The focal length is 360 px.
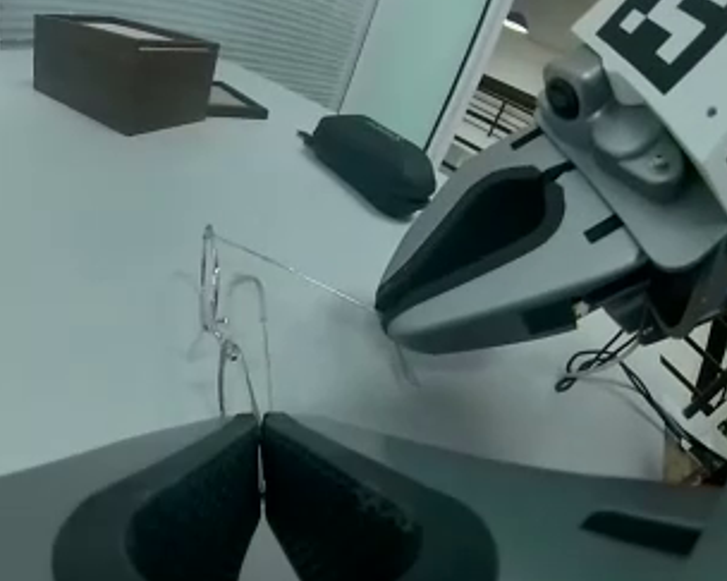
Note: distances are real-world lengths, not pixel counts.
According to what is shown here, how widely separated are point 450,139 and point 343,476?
2375 millimetres

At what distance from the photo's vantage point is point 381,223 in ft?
1.118

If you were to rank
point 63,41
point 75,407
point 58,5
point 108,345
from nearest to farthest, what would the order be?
point 75,407 < point 108,345 < point 63,41 < point 58,5

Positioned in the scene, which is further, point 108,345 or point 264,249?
point 264,249

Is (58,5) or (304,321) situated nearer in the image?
(304,321)

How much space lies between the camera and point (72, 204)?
0.183 m

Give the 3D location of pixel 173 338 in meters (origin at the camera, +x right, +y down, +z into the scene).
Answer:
(-0.089, 0.025, 0.155)

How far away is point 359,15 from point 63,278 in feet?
4.249

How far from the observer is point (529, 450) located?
20.6 cm

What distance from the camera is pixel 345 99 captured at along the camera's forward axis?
124.9cm

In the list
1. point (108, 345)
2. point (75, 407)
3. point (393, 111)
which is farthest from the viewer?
point (393, 111)

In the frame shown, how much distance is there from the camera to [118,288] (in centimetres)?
15.8

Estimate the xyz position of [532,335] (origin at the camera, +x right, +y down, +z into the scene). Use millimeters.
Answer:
(67, 19, 147)

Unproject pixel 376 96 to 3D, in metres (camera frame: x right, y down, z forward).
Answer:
(0.086, -0.803, 1.408)

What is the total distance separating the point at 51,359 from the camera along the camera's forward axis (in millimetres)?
115

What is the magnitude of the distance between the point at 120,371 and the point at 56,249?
3.64 inches

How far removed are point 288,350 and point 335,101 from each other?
1277mm

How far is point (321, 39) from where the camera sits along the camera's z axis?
0.982 m

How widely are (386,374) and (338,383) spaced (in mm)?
31

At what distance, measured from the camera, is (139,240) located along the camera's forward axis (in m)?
0.190

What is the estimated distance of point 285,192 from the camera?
0.312 m

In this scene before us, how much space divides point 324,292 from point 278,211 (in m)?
0.095

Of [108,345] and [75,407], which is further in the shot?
[108,345]
